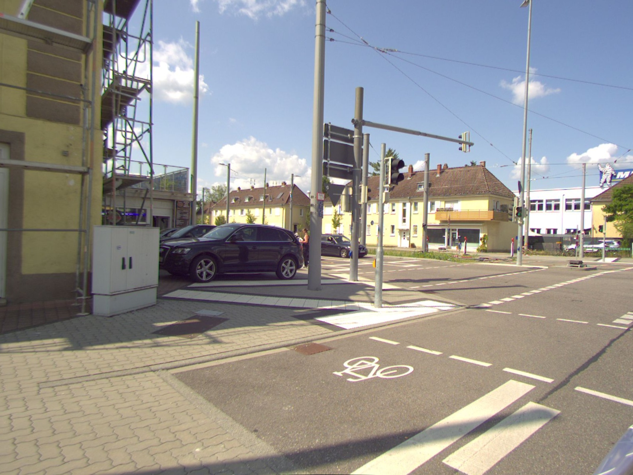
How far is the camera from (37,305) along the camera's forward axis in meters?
6.79

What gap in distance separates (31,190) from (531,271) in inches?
693

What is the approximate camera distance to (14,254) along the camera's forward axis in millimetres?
6906

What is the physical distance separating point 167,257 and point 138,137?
2982mm

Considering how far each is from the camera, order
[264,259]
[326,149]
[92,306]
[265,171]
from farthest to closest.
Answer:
[265,171]
[326,149]
[264,259]
[92,306]

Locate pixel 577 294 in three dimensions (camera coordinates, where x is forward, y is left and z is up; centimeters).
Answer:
(1058, -714, -151)

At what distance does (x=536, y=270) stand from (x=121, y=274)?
55.7ft

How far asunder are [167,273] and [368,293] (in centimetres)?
610

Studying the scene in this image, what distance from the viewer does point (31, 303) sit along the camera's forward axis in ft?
22.8

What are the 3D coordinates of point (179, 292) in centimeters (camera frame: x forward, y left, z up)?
(871, 301, -116)

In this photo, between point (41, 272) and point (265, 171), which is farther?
point (265, 171)

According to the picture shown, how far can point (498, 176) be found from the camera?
48.3 m

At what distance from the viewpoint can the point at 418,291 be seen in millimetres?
11290

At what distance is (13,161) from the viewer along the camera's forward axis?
5.86 meters

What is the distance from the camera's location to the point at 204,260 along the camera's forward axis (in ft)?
35.8

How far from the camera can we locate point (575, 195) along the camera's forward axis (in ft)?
220

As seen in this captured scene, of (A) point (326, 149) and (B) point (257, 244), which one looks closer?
(B) point (257, 244)

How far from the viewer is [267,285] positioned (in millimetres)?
10767

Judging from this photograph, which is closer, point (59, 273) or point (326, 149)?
point (59, 273)

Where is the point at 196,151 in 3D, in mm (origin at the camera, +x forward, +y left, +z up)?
(19277, 5844, 4044)

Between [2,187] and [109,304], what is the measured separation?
2.85 meters

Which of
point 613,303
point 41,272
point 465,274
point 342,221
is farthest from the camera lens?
point 342,221

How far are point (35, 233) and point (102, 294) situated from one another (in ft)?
6.19
